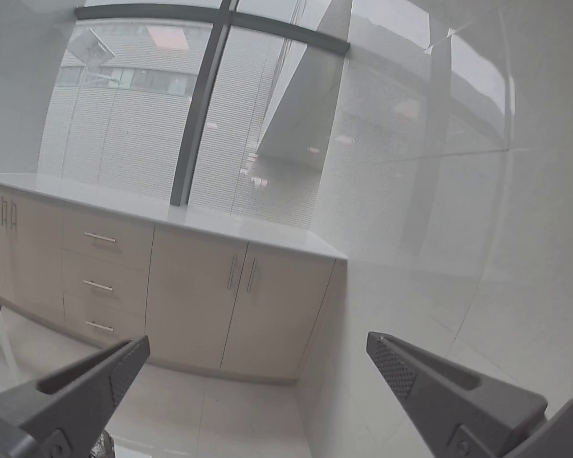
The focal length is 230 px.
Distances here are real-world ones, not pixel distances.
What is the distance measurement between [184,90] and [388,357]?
147.2 cm

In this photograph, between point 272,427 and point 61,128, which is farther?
point 61,128

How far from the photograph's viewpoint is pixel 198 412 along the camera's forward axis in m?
0.80

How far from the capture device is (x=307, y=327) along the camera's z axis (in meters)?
0.98

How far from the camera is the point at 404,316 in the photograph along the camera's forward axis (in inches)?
22.59

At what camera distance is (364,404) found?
600 mm

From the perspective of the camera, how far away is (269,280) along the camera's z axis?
0.90m

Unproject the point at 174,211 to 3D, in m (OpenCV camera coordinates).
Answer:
(-0.521, -0.079, 0.990)

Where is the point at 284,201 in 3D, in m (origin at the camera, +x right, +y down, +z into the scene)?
(-0.009, -0.167, 1.379)

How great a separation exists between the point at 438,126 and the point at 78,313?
61.41 inches

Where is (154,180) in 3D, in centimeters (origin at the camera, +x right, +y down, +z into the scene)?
(-76.5, -28.6, 118.7)

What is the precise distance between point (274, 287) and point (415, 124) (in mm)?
765

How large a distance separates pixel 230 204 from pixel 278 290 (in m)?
0.63

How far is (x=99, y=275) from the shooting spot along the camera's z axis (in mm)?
767

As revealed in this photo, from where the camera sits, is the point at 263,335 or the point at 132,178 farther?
the point at 132,178

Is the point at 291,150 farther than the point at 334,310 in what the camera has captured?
Yes

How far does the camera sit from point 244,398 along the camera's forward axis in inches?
37.81

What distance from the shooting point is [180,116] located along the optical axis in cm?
114.2

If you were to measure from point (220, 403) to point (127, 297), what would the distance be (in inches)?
25.62

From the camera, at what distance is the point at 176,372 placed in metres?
0.97

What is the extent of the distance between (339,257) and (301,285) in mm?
191
